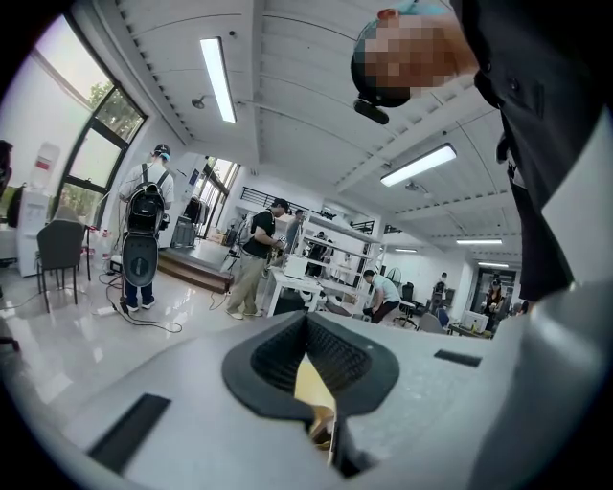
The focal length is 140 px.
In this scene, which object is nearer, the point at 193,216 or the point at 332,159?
the point at 332,159

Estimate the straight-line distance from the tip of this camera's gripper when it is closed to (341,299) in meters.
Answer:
3.27

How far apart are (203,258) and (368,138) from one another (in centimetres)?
398.1

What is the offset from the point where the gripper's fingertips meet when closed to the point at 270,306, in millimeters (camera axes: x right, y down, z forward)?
(-398, 722, 1494)

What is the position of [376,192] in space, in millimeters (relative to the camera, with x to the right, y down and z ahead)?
(1711, -1141, 3062)

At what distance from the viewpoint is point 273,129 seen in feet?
6.67

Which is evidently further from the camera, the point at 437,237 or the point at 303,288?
the point at 437,237

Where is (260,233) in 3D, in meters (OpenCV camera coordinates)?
(-0.510, -0.090, 1.653)

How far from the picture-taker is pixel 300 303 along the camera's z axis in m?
1.84

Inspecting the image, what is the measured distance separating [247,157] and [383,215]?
374.3 cm

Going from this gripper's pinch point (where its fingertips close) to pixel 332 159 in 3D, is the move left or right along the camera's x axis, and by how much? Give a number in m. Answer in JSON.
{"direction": "right", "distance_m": 0.537}

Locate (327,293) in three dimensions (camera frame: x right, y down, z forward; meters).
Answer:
(0.508, 1.120, 2.987)

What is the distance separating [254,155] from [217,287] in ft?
8.79

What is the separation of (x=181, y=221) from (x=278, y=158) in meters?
2.85

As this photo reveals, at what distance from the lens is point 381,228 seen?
11.961ft

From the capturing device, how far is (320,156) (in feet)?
8.09

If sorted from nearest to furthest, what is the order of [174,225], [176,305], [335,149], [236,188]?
[176,305]
[335,149]
[174,225]
[236,188]

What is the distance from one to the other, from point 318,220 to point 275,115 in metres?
2.02

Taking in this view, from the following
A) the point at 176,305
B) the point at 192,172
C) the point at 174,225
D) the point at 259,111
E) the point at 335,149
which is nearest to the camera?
the point at 176,305

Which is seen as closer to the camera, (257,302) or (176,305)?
(176,305)

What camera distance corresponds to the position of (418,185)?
5.974ft

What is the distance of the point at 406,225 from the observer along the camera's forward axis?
3.79 m

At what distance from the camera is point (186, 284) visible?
2.01 meters

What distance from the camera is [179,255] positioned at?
2598mm

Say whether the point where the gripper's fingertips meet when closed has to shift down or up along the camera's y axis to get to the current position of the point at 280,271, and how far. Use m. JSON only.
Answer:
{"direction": "down", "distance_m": 0.381}

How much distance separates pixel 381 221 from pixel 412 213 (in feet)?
2.73

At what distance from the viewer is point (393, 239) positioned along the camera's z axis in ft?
16.11
